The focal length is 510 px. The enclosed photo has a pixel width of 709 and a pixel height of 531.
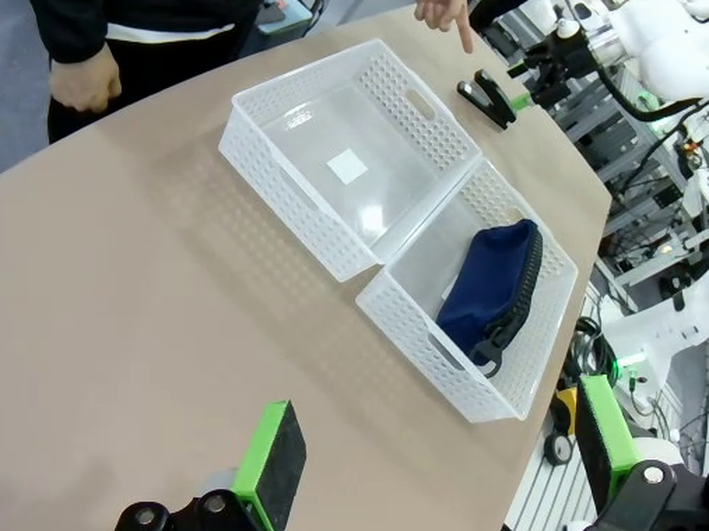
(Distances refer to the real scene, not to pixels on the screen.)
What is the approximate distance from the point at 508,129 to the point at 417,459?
2.134 feet

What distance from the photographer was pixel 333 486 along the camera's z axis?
0.42m

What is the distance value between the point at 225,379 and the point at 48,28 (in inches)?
16.69

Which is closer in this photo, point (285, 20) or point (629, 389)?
point (629, 389)

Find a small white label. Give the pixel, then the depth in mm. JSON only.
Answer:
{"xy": [347, 168], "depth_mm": 603}

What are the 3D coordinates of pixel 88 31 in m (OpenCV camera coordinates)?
(-0.299, -0.256, 0.468)

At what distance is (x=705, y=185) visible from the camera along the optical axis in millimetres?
2066

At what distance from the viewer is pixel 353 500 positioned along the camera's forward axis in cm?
42.2

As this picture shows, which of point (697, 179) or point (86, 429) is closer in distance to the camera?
point (86, 429)

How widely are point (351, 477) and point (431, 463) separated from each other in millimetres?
97

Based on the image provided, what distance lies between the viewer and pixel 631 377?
3.032 feet

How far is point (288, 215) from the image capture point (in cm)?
50.4

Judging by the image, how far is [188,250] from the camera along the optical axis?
444mm

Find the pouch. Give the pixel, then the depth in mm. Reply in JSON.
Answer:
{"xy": [495, 287], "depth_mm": 556}

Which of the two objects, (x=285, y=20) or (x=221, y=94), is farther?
(x=285, y=20)

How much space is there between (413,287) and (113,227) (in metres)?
0.33

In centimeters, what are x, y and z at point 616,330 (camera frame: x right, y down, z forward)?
(55.0, 14.0, 96.8)

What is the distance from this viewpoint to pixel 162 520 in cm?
9.2

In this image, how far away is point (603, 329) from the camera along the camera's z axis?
3.269 feet
